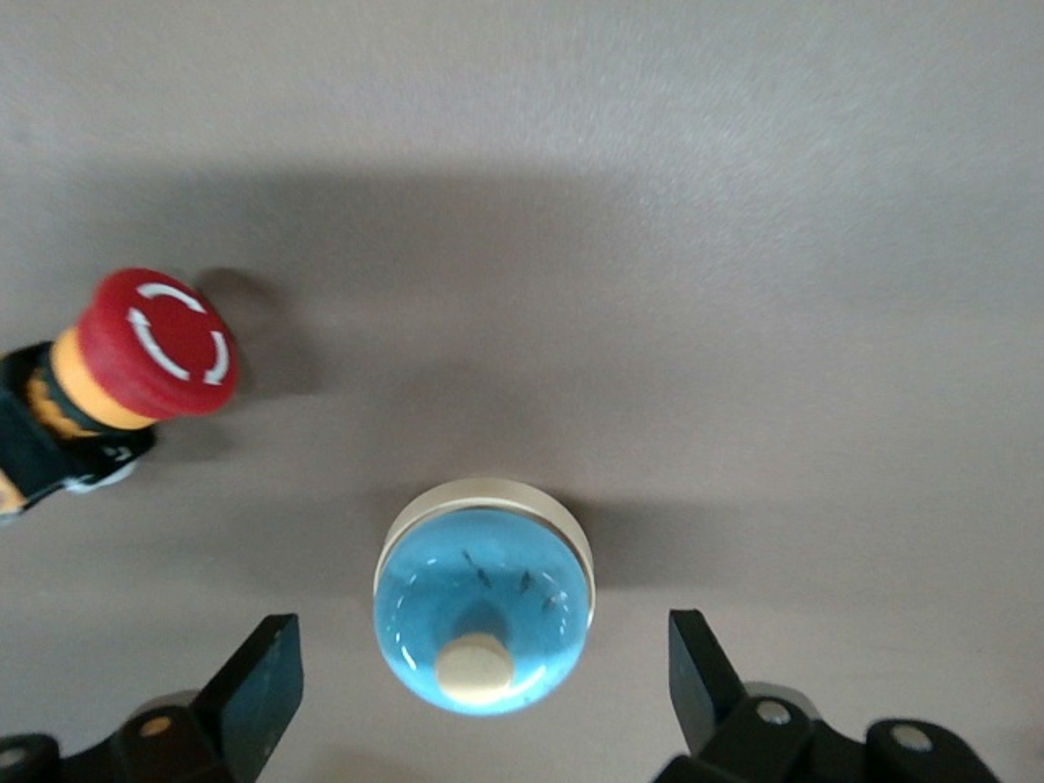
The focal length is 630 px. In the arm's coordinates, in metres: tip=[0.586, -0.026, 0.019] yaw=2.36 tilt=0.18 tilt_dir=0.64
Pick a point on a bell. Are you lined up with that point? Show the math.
Bell: at (485, 601)
Spot straight below the gripper: (484, 623)
Offset right in the image ≈ 0.001 m
Offset up in the image ≈ 0.011 m
Image right, in the arm's axes = (cos(yaw), sin(yaw)) = (cos(2.36), sin(2.36)) = (-0.710, 0.704)
Image up, in the arm's axes = (-sin(yaw), cos(yaw)) = (-0.704, -0.710)
Move = offset right * image right + offset up * image up = 0.001 * (-0.710, 0.704) + 0.011 * (-0.704, -0.710) = (-0.008, -0.007) m
New position = tip + move = (0.586, -0.026) + (-0.008, -0.007) = (0.578, -0.033) m
Distance to move = sqrt((-0.008)^2 + (-0.007)^2) = 0.011 m
Lined up (within 0.02 m)? 0.011 < 0.02, so yes
